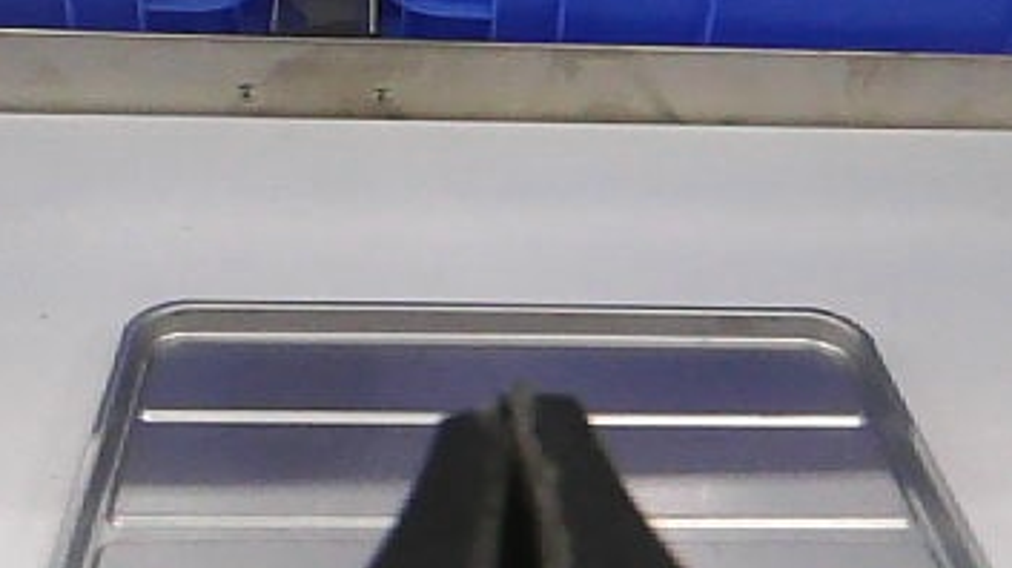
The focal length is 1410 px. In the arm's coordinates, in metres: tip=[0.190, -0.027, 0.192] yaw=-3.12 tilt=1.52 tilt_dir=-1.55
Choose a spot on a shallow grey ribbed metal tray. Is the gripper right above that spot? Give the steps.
Shallow grey ribbed metal tray: pixel (311, 463)
Spot straight below the gripper: below the image
Error right in the image: about -0.045 m
Error up in the image: about 0.232 m
Image right, in the arm's axes = (cos(yaw), sin(yaw)) = (cos(-3.12), sin(-3.12)) = (-1.000, -0.022)
Image up, in the arm's axes = (-sin(yaw), cos(yaw)) = (0.022, -1.000)
Move = error right * image right + error up * image up = -0.045 * (-1.000, -0.022) + 0.232 * (0.022, -1.000) = (0.050, -0.231) m
New position = tip + move = (0.190, -0.027) + (0.050, -0.231) = (0.240, -0.258) m
Distance to move = sqrt(0.050^2 + (-0.231)^2) = 0.236 m
Lined up (within 0.02 m)? 0.236 >= 0.02, so no
